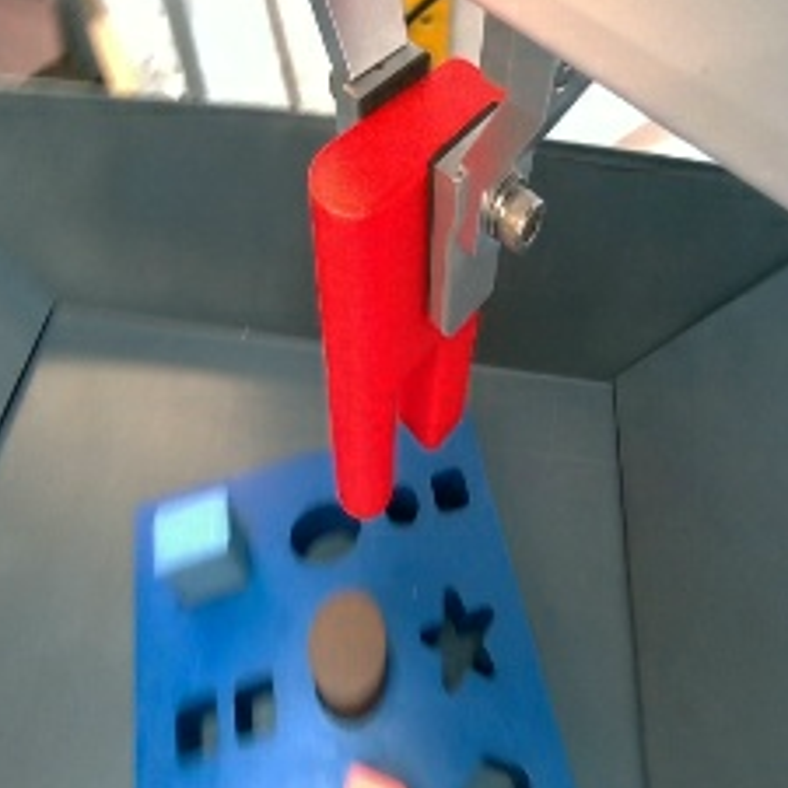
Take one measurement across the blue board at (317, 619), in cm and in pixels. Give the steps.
Real span ~ 23.2 cm
Edge pixels: (138, 619), (523, 619)
Apparent span = 523 - 138 = 385 px
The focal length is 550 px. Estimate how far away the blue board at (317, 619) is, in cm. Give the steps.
Depth = focal length * real span / apparent span = 550 * 23.2 / 385 = 33.1 cm
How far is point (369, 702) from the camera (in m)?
0.283
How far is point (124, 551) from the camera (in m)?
0.394
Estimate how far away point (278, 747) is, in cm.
30.0
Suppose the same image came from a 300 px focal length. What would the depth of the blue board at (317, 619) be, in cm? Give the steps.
Depth = focal length * real span / apparent span = 300 * 23.2 / 385 = 18.1 cm
